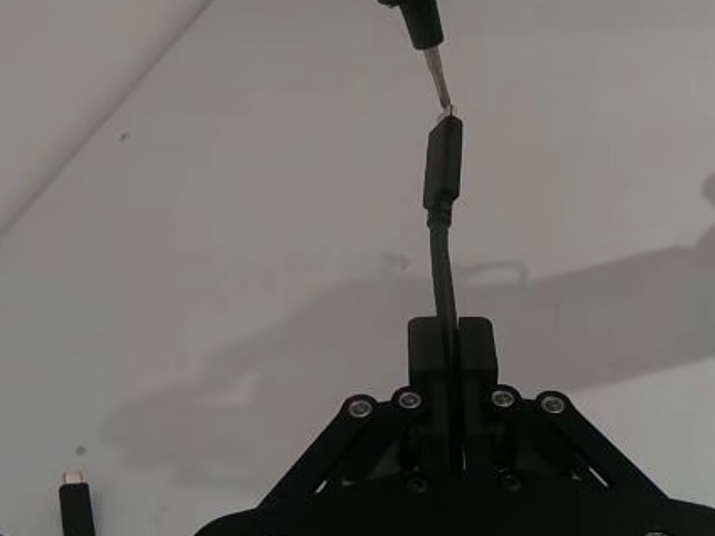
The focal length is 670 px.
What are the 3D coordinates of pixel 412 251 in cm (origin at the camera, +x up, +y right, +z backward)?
(0.8, 2.9, -34.5)

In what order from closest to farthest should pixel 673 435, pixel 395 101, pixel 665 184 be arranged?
pixel 673 435, pixel 665 184, pixel 395 101

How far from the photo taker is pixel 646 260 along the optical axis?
0.292 meters

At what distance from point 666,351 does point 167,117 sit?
0.381 meters

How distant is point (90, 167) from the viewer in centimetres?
46.2

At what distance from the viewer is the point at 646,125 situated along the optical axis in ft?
1.181

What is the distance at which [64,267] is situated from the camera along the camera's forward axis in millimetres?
389

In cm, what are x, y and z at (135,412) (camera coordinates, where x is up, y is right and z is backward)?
(-6.3, -9.7, -30.7)

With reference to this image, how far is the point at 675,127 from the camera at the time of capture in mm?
352

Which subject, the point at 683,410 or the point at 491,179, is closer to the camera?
the point at 683,410

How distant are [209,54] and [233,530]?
1.663 feet

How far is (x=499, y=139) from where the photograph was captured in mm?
384

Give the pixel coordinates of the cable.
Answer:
[440, 250]

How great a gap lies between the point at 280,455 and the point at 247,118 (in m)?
0.272

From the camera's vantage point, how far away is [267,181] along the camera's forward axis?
1.363ft

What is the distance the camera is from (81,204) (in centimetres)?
43.1

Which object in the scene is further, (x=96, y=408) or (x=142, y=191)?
(x=142, y=191)

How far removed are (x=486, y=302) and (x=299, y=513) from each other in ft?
0.639
